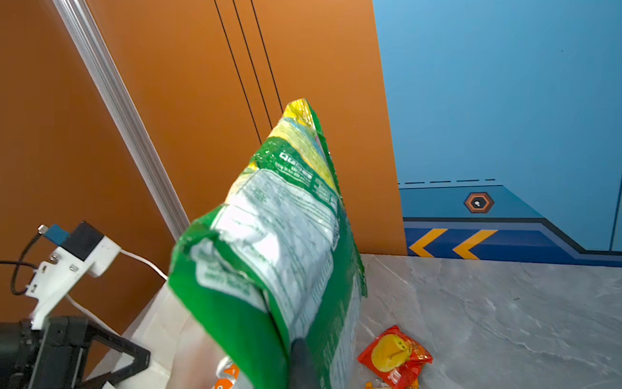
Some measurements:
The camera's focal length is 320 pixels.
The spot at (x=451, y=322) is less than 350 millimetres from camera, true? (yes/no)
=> No
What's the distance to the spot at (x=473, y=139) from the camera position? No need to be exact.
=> Depth: 554 millimetres.
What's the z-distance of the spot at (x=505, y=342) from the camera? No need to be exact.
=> Close to 516 millimetres.
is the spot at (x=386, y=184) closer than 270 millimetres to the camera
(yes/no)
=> No
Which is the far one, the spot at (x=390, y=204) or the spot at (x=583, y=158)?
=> The spot at (x=390, y=204) is the farther one.
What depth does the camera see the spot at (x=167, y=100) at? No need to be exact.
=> Maybe 711 millimetres.
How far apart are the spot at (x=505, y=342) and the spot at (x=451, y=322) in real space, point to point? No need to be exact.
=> That's roughly 74 millimetres.
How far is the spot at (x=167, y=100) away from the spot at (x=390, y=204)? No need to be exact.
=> They're about 546 millimetres apart.
